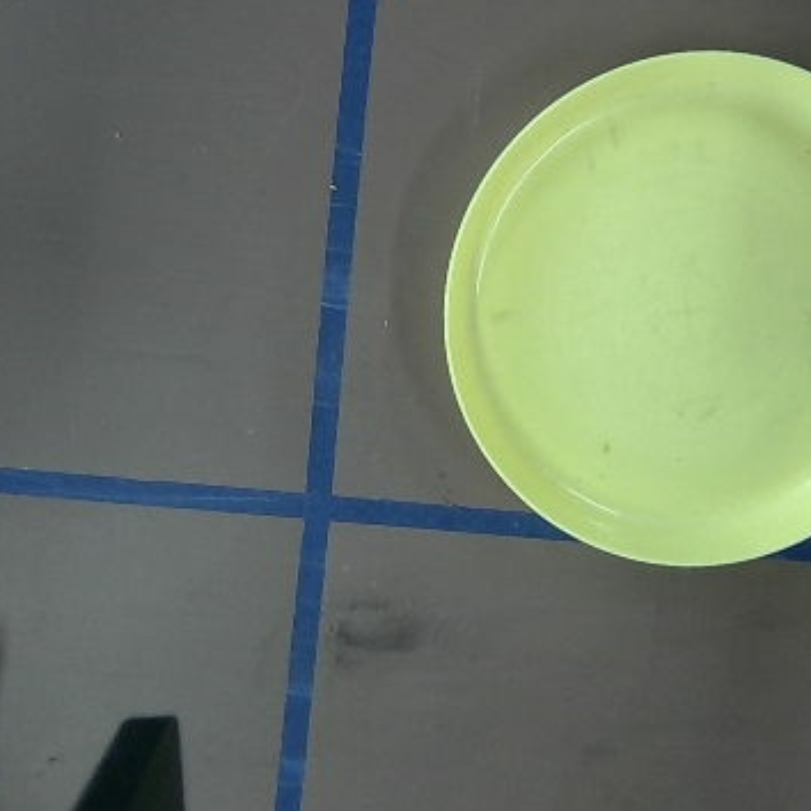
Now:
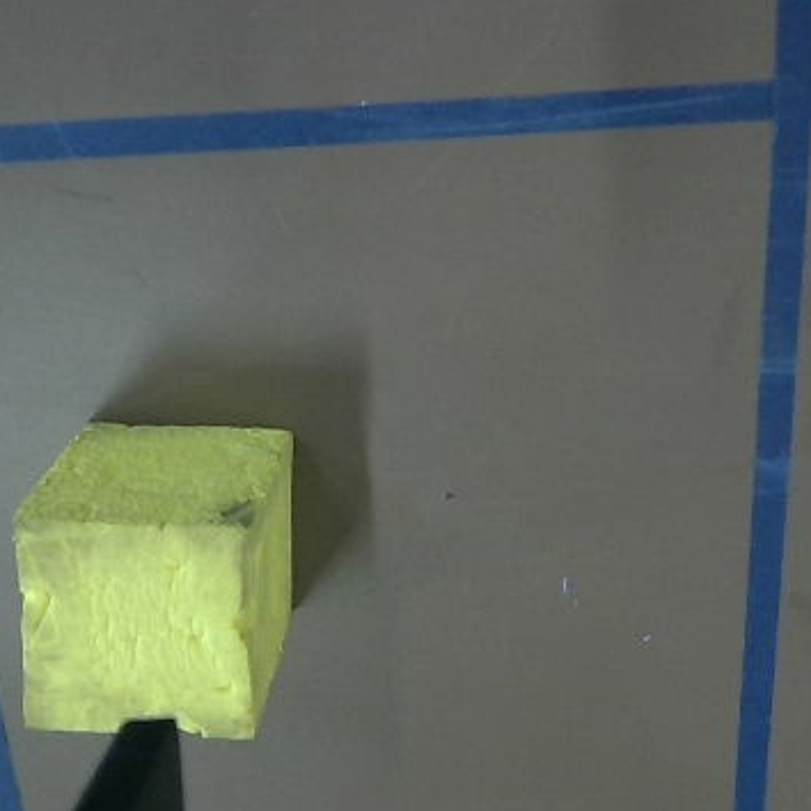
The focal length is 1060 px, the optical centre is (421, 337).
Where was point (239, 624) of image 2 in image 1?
out of view
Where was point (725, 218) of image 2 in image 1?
[267, 580]
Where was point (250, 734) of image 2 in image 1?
out of view
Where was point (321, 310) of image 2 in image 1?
out of view
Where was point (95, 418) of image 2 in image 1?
out of view
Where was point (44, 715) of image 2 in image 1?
out of view
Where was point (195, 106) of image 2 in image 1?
out of view
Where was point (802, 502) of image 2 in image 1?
[314, 795]
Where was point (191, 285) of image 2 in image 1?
out of view
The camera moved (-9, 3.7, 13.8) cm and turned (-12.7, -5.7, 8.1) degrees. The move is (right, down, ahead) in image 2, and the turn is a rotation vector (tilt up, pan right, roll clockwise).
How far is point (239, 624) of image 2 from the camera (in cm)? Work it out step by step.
In image 1: out of view, so can't triangulate
Estimated depth ≈ 25.5 cm
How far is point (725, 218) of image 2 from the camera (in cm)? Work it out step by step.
In image 1: (267, 580)
Lens distortion: small
Without the rotation = (267, 580) rotated by (12.7, 5.7, -8.1) degrees = (394, 352)
Shift in x = 394 - 725 = -331 px
Pixels from centre = 394 - 421 = -27 px
Depth = (focal length · move right - pixels from centre · move ahead) / shift = (1060 · (-9) - (-27) · 13.8) / (-331) = (-9540 - (-372.6)) / (-331) = -9167.4 / (-331) = 27.7 cm
